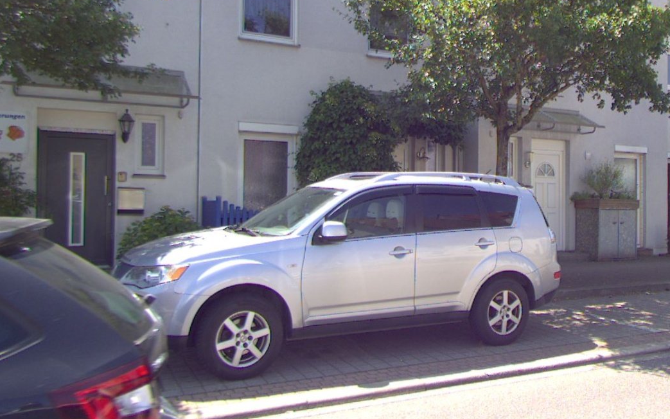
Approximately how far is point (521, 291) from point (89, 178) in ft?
23.8

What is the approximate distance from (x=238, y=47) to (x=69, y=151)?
123 inches

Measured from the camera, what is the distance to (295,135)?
11.7 metres

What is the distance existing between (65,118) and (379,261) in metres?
6.80

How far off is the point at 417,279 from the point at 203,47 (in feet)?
22.0

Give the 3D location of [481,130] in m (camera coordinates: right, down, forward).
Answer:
(2.99, -1.54, 12.55)

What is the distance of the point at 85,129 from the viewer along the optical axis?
10.7 metres

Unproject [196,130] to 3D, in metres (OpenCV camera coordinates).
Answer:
(-2.28, -1.30, 11.12)

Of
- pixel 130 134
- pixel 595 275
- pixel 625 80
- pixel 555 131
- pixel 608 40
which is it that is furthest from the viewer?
pixel 555 131

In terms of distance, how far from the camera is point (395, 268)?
5.84 meters

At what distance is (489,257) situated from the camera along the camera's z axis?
20.4 ft

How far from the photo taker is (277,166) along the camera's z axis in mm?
11914

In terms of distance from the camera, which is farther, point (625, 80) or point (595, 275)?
point (595, 275)

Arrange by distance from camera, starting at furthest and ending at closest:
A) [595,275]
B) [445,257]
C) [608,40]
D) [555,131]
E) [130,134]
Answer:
[555,131] > [130,134] > [595,275] > [608,40] > [445,257]

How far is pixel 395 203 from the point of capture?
634 cm

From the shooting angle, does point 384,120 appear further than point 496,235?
Yes

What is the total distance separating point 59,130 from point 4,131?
712 mm

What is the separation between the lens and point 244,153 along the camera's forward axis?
11.6 m

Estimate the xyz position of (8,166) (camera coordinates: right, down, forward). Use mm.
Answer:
(-4725, -630, 10179)

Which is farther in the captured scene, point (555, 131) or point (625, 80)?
point (555, 131)

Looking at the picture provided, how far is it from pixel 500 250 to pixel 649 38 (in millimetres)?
3662

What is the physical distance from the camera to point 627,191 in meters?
13.3

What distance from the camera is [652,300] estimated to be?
843cm
